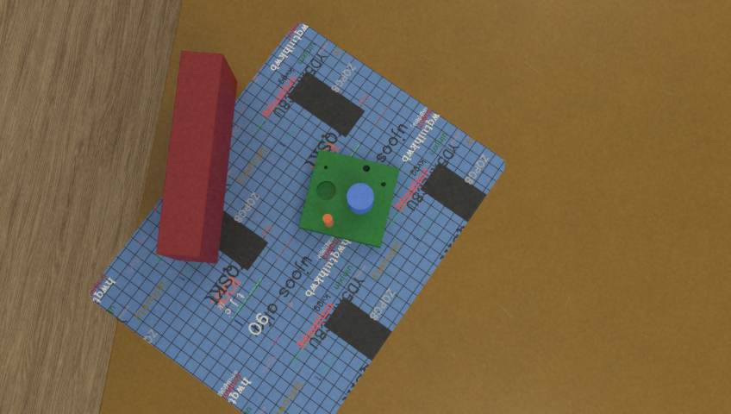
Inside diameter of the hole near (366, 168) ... 0.008 meters
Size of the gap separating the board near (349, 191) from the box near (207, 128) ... 0.089 meters
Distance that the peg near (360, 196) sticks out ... 0.036 meters
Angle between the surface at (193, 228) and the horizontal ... 0 deg
